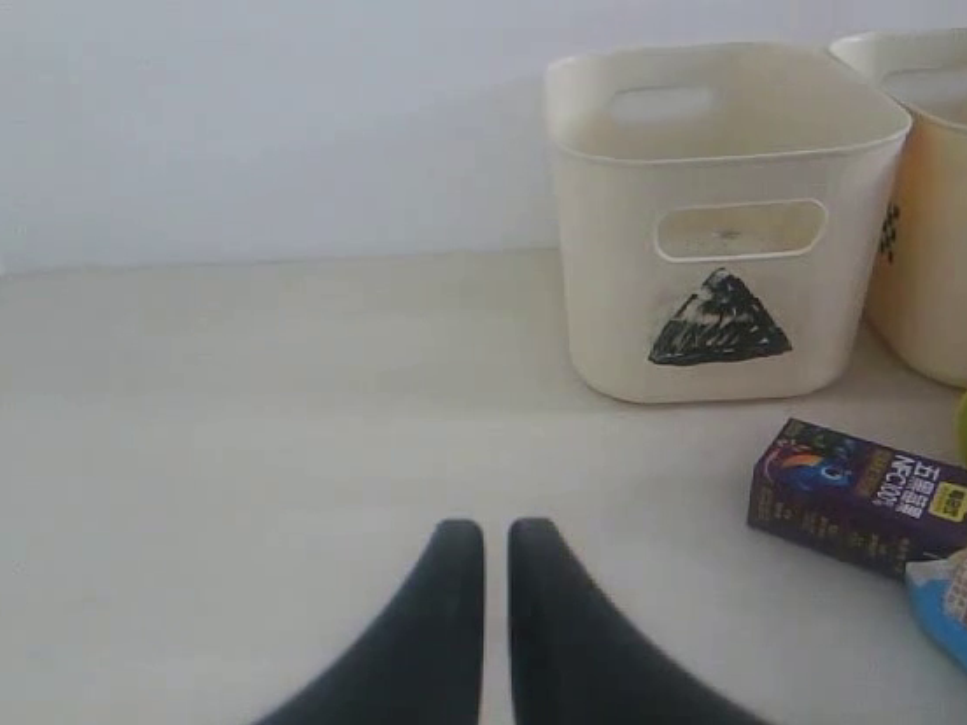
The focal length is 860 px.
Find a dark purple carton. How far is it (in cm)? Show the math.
Location: (875, 506)
Edges: (849, 561), (883, 447)
Span in the image = √((883 - 849)² + (561 - 447)²) = 119 px
Actual span ≈ 5.4 cm
Depth = focal length × actual span / span in the image = 860 × 5.4 / 119 = 39.0 cm
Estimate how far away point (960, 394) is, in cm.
47.7
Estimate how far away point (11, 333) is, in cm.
63.3
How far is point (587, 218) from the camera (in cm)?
43.0
